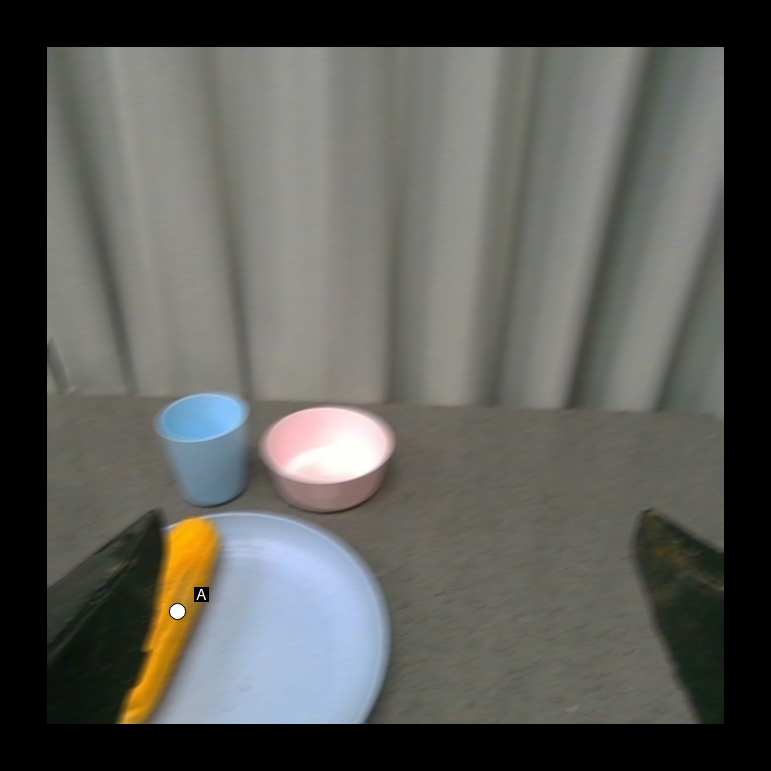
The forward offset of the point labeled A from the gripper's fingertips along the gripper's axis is one hundred seventy-seven millimetres.
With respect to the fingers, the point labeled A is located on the left.
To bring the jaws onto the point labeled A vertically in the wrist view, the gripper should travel two hundred forty-two millimetres down.
